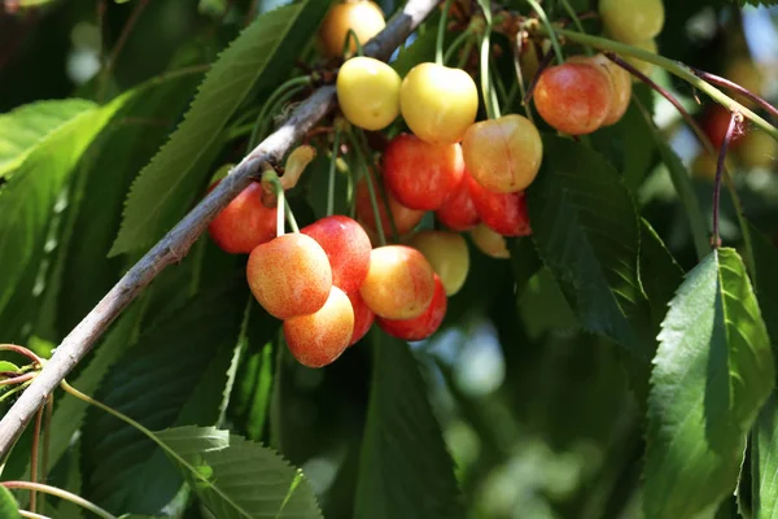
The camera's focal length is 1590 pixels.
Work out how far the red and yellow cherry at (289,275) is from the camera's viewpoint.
~39.3cm
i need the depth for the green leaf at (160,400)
~45.3cm
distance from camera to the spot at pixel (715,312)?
~40.3cm
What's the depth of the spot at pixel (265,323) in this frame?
~47.6cm
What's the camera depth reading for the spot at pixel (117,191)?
~52.2cm
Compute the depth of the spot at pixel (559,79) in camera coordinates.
~44.1cm
